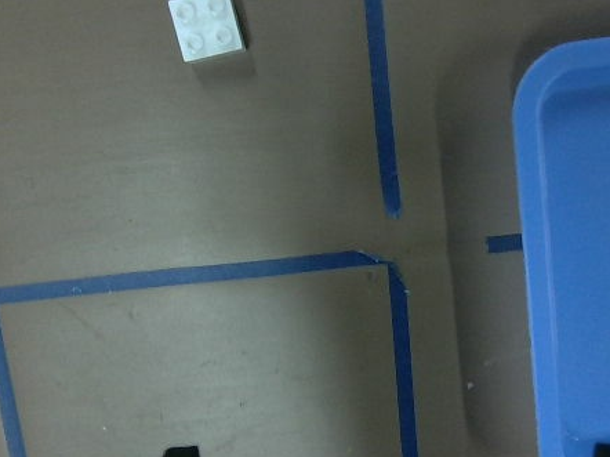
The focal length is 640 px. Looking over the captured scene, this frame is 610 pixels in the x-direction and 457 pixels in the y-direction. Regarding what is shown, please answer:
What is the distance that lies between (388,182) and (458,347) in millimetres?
100

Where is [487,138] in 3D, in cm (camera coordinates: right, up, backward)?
(9.5, 4.7, -32.7)

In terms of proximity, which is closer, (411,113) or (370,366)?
(411,113)

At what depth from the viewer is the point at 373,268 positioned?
343 mm

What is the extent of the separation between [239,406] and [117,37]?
0.205 metres

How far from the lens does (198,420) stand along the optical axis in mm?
361

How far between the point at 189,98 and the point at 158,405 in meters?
0.168

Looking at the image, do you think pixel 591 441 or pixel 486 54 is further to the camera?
pixel 591 441

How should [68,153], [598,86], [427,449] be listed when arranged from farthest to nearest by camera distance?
[427,449] > [68,153] > [598,86]

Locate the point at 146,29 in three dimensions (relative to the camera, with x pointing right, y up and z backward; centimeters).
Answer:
(-7.9, 9.9, -32.4)

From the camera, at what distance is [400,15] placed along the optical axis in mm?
318

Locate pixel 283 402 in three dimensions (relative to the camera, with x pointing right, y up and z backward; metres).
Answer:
(-0.012, -0.097, -0.358)

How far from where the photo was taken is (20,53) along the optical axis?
0.329 metres

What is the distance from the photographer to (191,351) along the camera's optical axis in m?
0.353

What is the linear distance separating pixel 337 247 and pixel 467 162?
82 millimetres

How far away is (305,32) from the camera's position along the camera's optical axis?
0.320 meters

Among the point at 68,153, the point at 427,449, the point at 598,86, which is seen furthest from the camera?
the point at 427,449

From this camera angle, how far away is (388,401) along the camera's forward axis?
35.6cm

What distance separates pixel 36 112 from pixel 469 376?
0.269m

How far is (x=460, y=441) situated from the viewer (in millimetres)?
359

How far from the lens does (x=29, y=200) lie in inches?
13.47

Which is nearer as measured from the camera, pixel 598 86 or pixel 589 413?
pixel 598 86

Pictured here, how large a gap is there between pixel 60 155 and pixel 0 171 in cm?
3.2
